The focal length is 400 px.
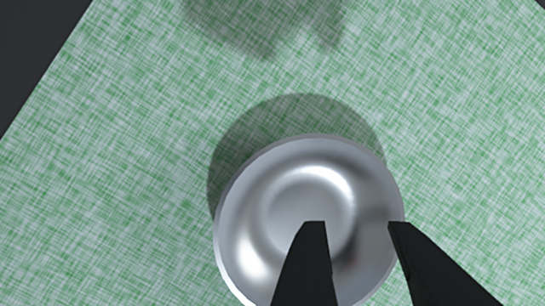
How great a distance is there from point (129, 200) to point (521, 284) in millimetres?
287

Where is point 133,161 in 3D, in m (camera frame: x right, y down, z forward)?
(-0.083, 0.005, 0.241)

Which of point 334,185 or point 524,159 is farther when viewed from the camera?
point 524,159

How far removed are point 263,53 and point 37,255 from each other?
7.11 inches

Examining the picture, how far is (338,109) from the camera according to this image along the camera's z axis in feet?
0.85

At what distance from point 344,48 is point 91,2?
0.15 metres

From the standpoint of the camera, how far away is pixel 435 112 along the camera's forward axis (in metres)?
0.27

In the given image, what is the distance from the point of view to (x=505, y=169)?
0.29 m

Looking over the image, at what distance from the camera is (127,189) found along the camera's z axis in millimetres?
243

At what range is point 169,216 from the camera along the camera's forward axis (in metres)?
0.25

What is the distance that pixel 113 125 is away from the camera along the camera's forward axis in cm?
23.6

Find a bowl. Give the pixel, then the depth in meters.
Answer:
[301,195], 0.258 meters

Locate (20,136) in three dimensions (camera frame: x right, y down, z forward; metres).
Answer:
(-0.143, -0.009, 0.229)

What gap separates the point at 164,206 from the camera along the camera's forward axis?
0.814 ft

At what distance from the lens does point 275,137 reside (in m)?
0.25

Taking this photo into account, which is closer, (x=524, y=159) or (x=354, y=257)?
(x=354, y=257)

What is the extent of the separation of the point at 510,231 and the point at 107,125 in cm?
28.5

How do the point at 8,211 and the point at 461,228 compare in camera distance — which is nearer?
the point at 8,211
